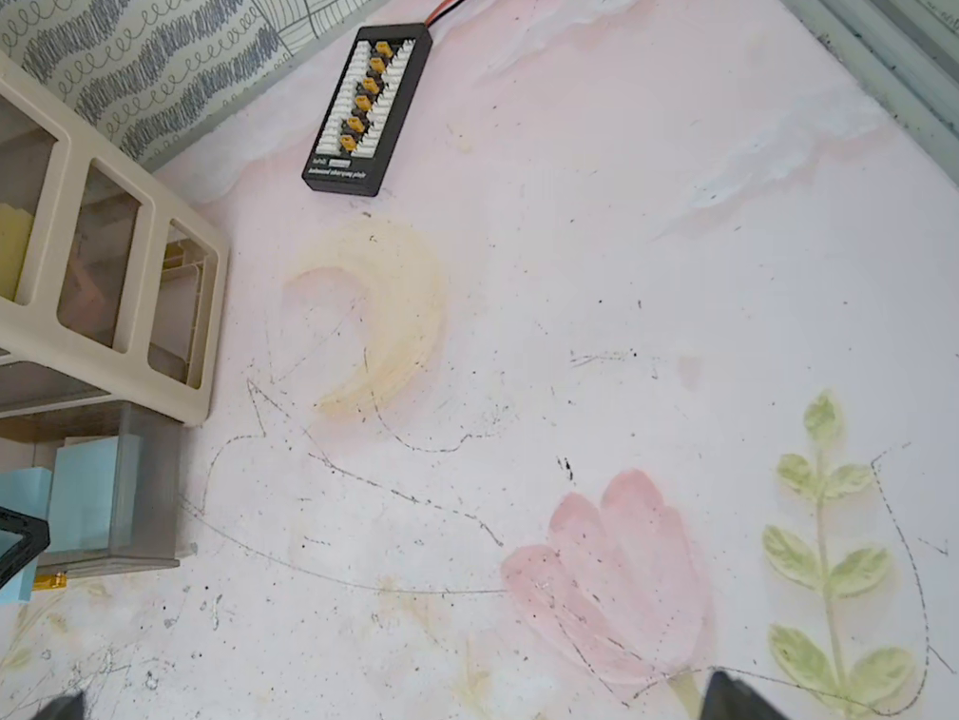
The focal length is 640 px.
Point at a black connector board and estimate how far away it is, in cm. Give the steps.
Pixel: (385, 63)
Edges: (336, 192), (399, 24)
Size in pixels = sqrt((399 - 336)^2 + (192 - 24)^2) = 179 px
Real size: about 14.7 cm
Distance = focal length * real size / size in pixels = 640 * 14.7 / 179 = 52.6 cm
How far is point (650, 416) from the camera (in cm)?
36.7
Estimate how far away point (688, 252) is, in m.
0.389
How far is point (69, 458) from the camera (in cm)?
48.8
